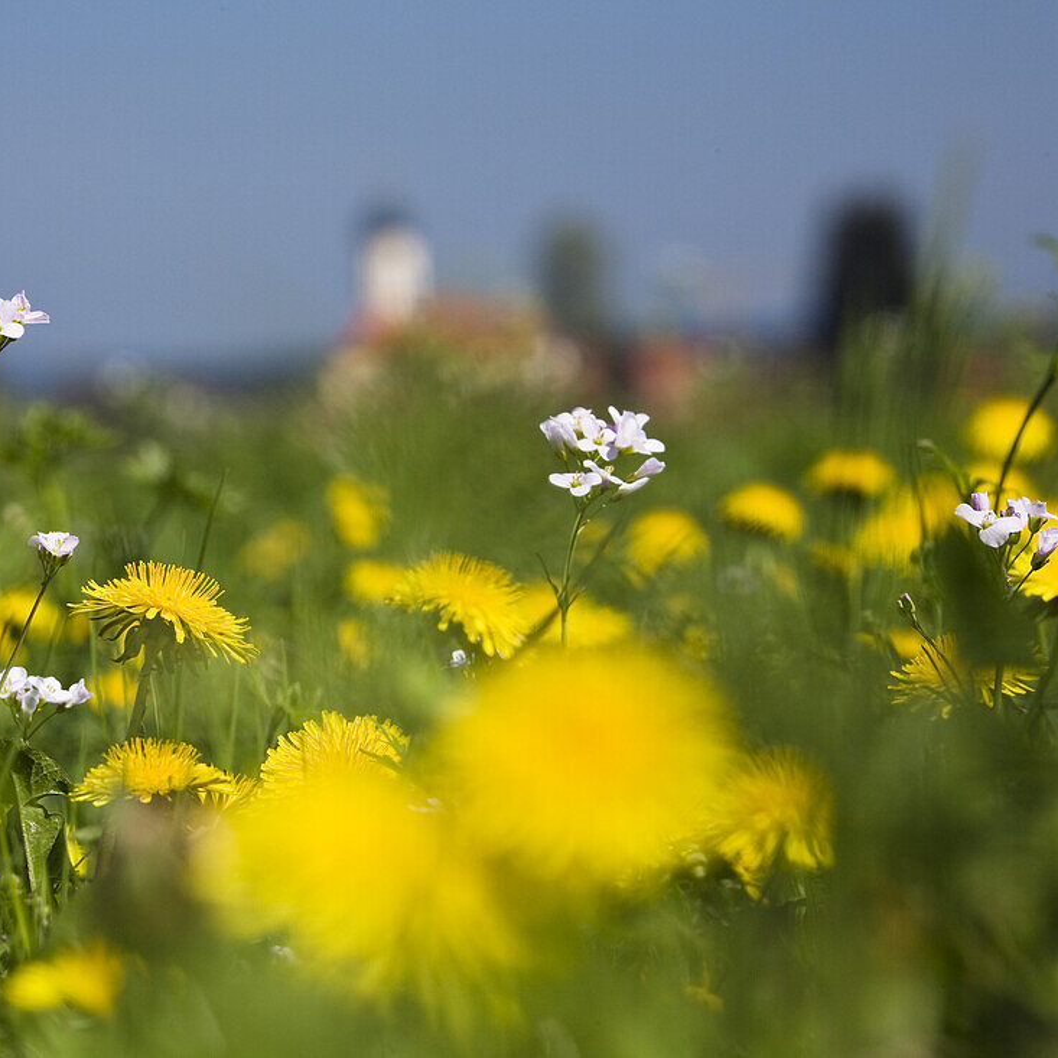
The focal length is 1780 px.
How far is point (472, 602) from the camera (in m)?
0.39
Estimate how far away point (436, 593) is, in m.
0.38
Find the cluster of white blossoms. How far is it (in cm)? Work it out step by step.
Location: (602, 452)
Edges: (543, 436), (664, 464)
Size in pixels = √((664 - 543)² + (464 - 436)²) = 124 px
Physical size ≈ 2.7 cm
Depth = focal length × physical size / size in pixels = 1780 × 2.7 / 124 = 38.8 cm
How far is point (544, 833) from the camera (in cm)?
26.3
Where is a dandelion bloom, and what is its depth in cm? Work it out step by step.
Location: (588, 762)
Edges: (445, 778), (731, 746)
Size in pixels = √((731 - 445)² + (778 - 746)²) = 288 px
Physical size ≈ 4.3 cm
Depth = focal length × physical size / size in pixels = 1780 × 4.3 / 288 = 26.6 cm
